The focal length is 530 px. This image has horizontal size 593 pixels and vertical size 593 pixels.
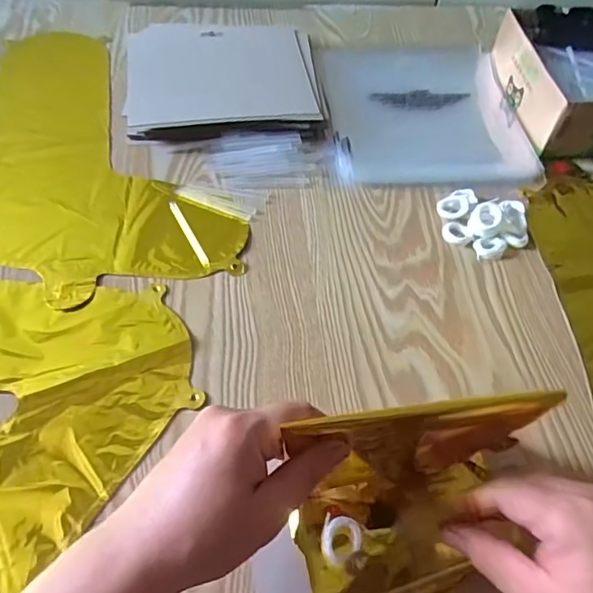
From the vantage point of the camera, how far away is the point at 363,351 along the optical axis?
16.74 inches

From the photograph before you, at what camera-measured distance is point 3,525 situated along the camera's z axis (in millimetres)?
336

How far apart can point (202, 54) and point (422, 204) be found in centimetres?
32.0

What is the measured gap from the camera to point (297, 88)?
1.922 ft

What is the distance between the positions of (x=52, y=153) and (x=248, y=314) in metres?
0.292

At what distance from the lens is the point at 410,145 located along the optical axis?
2.025 ft

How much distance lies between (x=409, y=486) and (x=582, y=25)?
22.38 inches

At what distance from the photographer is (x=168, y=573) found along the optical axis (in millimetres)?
236

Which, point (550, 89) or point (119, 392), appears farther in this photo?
point (550, 89)

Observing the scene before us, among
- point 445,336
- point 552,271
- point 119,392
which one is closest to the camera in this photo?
point 119,392

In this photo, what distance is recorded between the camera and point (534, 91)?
56.7 cm

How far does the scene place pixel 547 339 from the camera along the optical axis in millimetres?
441

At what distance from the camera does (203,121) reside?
0.568 m

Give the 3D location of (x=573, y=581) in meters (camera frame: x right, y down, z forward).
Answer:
(0.125, 0.129, 0.242)

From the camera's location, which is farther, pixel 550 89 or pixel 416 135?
pixel 416 135

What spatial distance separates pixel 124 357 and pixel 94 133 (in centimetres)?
29.2

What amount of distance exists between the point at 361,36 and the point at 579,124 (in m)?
0.318

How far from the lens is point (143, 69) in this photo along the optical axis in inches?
23.70

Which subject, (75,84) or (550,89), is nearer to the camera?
(550,89)

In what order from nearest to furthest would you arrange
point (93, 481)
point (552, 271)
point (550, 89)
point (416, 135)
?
point (93, 481), point (552, 271), point (550, 89), point (416, 135)

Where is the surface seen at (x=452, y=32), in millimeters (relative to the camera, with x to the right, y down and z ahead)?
(211, -358, 726)

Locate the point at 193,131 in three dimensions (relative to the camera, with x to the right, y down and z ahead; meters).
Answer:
(-0.109, -0.175, 0.565)

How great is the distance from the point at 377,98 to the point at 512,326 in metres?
0.312
